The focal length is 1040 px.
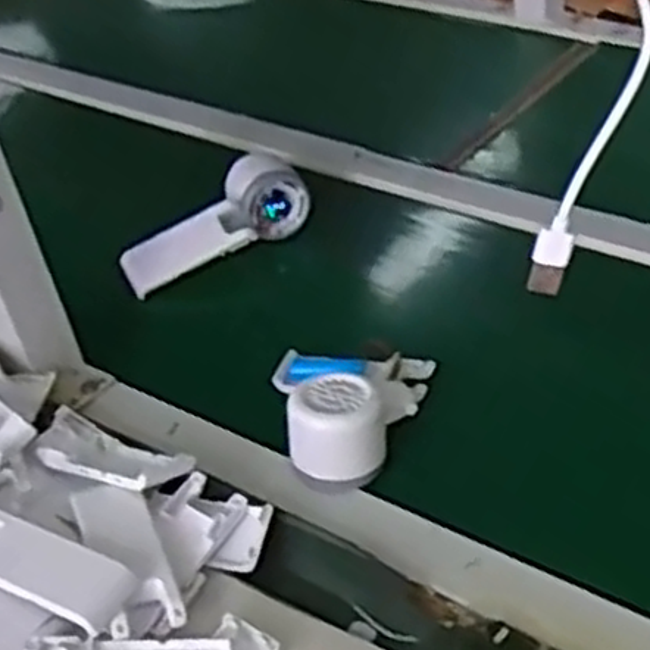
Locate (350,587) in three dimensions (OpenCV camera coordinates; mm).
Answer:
(14, 145, 566)

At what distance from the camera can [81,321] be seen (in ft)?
2.589

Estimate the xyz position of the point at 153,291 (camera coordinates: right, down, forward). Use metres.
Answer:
(-0.130, -0.024, 0.819)

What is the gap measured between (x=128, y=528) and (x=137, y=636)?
0.202 ft

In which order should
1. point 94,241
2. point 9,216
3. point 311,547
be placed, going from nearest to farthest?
point 311,547 → point 9,216 → point 94,241

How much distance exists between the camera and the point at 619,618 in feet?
1.726

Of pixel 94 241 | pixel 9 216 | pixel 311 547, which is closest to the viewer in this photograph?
pixel 311 547

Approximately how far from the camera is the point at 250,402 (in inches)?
36.86

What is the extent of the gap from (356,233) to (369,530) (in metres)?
0.368

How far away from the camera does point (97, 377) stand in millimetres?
724

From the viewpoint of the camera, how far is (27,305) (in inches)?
27.77

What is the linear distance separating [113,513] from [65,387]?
153 millimetres

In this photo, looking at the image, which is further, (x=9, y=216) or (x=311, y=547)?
(x=9, y=216)

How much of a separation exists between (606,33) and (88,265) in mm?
623

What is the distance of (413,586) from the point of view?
55.8cm

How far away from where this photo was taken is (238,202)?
0.852 metres

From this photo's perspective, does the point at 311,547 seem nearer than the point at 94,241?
Yes

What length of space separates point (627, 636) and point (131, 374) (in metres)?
0.465

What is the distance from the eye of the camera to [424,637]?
54.0 centimetres

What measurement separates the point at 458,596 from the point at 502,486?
0.087 metres

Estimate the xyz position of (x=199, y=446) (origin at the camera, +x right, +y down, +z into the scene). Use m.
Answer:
(-0.081, 0.080, 0.687)

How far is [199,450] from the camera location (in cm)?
68.3
